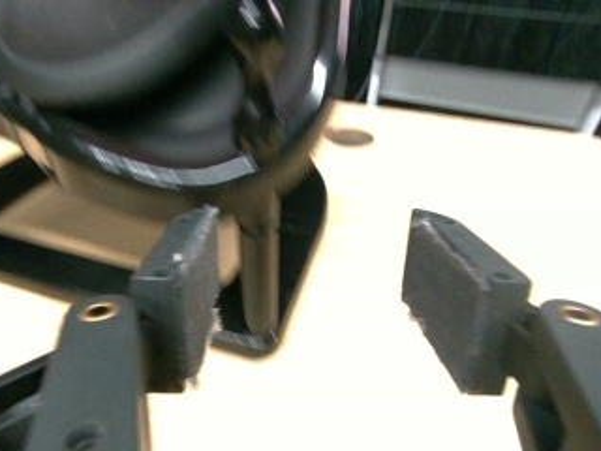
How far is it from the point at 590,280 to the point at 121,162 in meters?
0.28

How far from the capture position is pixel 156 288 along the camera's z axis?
2.71 inches

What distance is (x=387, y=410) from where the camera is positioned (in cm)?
18.5

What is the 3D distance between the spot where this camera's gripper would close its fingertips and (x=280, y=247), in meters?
0.14

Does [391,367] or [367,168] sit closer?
[391,367]

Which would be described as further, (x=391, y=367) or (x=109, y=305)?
(x=391, y=367)

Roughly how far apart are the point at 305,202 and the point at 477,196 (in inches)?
5.70

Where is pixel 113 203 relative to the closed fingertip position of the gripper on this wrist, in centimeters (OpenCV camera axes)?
(-7.0, -1.4, 3.0)

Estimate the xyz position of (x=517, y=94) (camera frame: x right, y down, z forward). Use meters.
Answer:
(0.775, -0.468, 1.497)

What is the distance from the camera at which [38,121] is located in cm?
14.9

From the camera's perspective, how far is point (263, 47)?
0.386ft

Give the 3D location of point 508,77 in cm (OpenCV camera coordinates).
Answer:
(74.1, -52.8, 149.5)

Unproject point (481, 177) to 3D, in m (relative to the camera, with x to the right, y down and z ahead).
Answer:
(0.154, -0.041, 0.356)

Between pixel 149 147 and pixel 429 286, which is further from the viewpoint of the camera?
pixel 149 147

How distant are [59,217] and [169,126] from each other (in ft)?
0.59

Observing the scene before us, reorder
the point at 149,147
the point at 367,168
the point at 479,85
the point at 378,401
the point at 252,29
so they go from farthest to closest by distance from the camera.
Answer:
the point at 479,85 → the point at 367,168 → the point at 378,401 → the point at 149,147 → the point at 252,29

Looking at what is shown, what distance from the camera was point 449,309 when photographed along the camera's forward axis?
83mm

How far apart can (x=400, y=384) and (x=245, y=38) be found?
0.16m

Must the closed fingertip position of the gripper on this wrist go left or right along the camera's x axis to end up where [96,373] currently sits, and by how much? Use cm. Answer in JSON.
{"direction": "left", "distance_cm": 3.0}

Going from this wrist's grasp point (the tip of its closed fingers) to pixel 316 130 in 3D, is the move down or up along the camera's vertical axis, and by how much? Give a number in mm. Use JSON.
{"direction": "up", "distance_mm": 42}

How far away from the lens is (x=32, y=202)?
298 millimetres

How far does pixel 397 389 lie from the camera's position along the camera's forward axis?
7.62 inches

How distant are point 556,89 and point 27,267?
1.69 metres

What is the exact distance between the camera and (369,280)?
0.25m

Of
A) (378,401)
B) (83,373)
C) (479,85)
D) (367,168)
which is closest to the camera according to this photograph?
(83,373)

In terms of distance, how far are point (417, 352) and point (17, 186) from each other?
0.30 metres

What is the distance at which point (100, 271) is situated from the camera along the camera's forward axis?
227 millimetres
